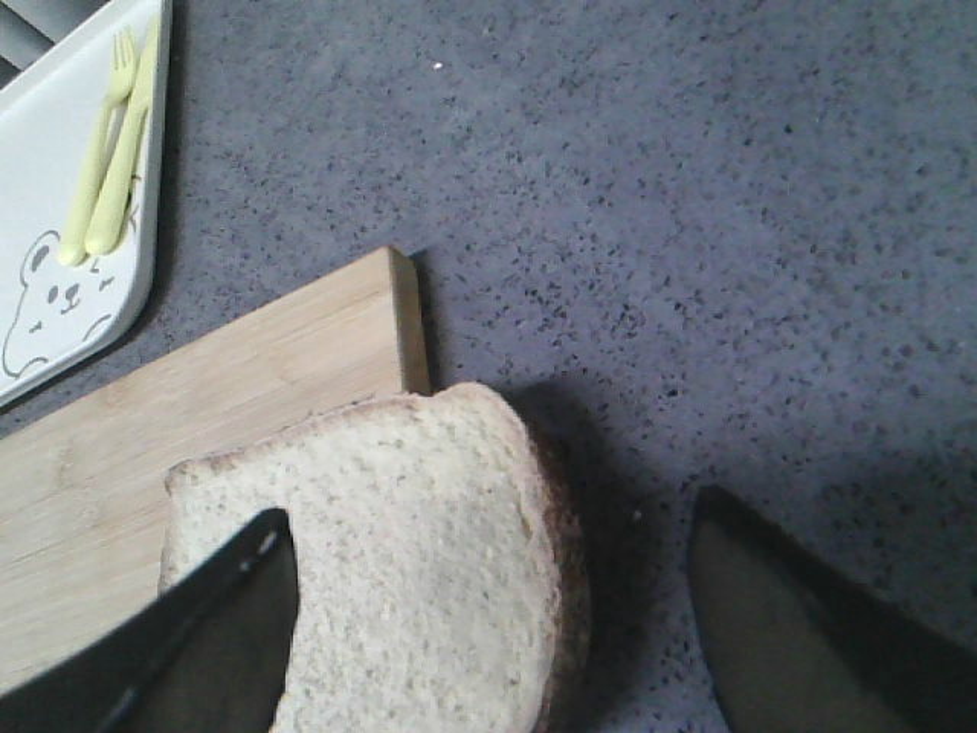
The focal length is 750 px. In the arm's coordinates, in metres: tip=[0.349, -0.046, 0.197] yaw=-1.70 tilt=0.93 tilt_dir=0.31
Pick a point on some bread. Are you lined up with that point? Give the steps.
Bread: pixel (438, 545)
Spot straight below the gripper: (685, 613)
Offset right in the picture ~ -0.051 m
Offset up in the picture ~ 0.017 m
Picture right, in the arm's axes = (cos(yaw), sin(yaw)) = (cos(-1.70), sin(-1.70)) = (-0.129, -0.992)
Picture up, in the arm's axes = (-sin(yaw), cos(yaw)) = (0.992, -0.129)
Move = offset right * picture right + offset up * picture up = -0.051 * (-0.129, -0.992) + 0.017 * (0.992, -0.129) = (0.023, 0.048) m
Target = tip + move = (0.349, -0.046) + (0.023, 0.048) = (0.372, 0.002) m
Length of the move = sqrt(0.023**2 + 0.048**2) = 0.053 m
Lined up (within 0.02 m)? 0.053 >= 0.02, so no
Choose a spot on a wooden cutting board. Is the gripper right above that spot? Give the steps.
Wooden cutting board: pixel (83, 497)
Spot straight below the gripper: (685, 613)
Offset right in the picture ~ -0.231 m
Offset up in the picture ~ 0.059 m
Picture right, in the arm's axes = (cos(yaw), sin(yaw)) = (cos(-1.70), sin(-1.70)) = (-0.129, -0.992)
Picture up, in the arm's axes = (-sin(yaw), cos(yaw)) = (0.992, -0.129)
Move = offset right * picture right + offset up * picture up = -0.231 * (-0.129, -0.992) + 0.059 * (0.992, -0.129) = (0.088, 0.222) m
Target = tip + move = (0.349, -0.046) + (0.088, 0.222) = (0.437, 0.176) m
Length of the move = sqrt(0.088**2 + 0.222**2) = 0.239 m
Lined up (within 0.02 m)? 0.239 >= 0.02, so no
